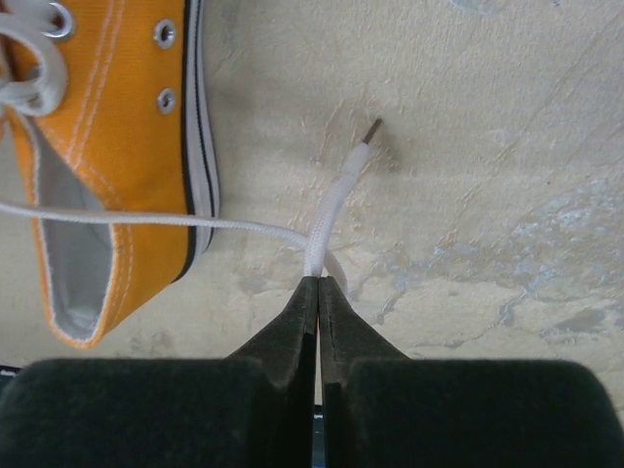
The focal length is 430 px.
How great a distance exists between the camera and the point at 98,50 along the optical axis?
114mm

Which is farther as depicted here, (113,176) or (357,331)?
(113,176)

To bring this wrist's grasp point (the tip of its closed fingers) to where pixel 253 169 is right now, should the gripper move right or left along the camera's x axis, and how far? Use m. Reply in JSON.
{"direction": "left", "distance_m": 0.028}

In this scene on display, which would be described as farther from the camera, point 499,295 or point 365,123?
point 499,295

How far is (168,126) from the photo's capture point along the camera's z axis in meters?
0.14

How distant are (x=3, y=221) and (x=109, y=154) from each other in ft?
0.53

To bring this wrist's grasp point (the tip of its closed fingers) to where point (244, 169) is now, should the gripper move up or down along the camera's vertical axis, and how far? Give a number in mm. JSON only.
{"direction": "up", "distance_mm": 47}

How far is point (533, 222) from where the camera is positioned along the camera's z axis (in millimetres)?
178

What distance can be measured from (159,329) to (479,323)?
191 mm

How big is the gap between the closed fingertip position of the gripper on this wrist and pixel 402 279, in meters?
0.07

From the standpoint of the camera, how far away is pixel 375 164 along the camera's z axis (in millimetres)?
178

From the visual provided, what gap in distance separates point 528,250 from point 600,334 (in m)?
0.07

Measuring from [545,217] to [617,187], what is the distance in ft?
0.09

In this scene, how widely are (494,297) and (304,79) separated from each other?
136mm

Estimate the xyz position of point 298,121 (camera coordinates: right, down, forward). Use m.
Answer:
(-0.005, -0.046, 0.174)

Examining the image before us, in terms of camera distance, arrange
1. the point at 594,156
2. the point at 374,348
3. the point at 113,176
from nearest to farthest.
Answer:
the point at 374,348 < the point at 113,176 < the point at 594,156

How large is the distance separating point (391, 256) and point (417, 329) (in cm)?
5.0

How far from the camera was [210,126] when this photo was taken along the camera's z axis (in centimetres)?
18.3

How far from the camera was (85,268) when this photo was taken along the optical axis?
168 millimetres

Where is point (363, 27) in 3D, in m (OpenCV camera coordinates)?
(0.018, -0.073, 0.150)

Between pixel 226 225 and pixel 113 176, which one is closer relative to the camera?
pixel 113 176

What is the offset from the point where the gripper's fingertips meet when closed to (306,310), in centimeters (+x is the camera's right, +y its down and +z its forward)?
(-0.4, 0.2, -4.1)

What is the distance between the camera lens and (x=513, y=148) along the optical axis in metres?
0.16

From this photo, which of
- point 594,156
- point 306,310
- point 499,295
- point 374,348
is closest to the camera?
point 374,348

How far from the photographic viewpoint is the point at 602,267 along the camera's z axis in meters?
0.18

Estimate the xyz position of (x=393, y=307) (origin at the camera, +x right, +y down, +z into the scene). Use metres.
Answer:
(0.043, 0.039, 0.221)

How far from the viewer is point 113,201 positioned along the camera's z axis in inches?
5.25
